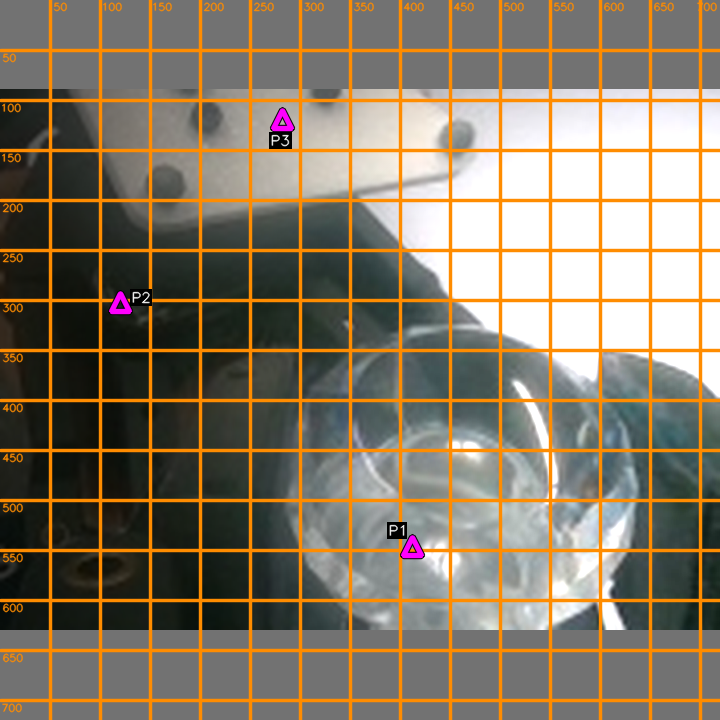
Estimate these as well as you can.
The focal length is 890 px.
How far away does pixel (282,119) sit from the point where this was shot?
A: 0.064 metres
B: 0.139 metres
B: 0.139 metres
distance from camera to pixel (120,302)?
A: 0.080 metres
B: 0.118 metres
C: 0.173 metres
C: 0.173 metres
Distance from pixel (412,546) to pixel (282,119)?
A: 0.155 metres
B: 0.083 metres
B: 0.083 metres
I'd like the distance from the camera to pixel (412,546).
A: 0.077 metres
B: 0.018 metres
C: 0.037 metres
A: 0.077 metres
